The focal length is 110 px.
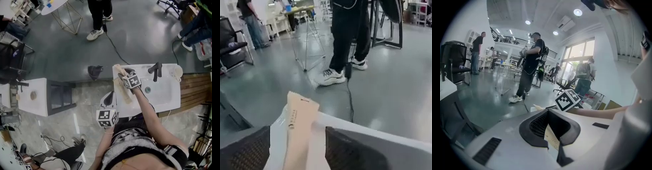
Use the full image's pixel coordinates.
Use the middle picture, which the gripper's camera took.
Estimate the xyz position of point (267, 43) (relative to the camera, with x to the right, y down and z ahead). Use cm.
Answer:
(-165.0, -119.4, 264.3)

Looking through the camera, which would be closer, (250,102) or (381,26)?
(250,102)

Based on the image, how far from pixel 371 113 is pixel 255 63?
188.0cm

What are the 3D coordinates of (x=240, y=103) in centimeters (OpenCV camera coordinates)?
(-82.7, 20.9, 84.1)

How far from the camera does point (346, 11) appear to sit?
2.214ft

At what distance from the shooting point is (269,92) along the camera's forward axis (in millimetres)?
960

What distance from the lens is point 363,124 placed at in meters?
0.652

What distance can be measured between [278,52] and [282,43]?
67.5cm

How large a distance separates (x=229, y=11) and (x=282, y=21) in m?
2.197

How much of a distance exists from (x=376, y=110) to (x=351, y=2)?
74.6cm

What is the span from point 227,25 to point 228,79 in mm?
1012

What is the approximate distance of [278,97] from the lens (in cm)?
89.7

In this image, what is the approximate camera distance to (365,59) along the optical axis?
1301mm

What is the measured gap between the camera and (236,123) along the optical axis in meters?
0.666

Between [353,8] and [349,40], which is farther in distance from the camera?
[349,40]

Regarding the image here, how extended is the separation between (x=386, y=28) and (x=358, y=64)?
2218 millimetres

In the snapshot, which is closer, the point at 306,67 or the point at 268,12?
the point at 306,67

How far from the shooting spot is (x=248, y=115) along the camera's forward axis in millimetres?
738

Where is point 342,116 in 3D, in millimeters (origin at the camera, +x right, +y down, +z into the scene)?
(115, 206, 711)

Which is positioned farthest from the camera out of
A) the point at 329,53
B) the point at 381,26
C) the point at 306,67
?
the point at 381,26

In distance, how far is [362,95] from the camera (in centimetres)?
84.9

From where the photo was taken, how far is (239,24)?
2.193m

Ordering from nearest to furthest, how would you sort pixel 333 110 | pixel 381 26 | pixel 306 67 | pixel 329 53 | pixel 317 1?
pixel 333 110 < pixel 306 67 < pixel 329 53 < pixel 381 26 < pixel 317 1
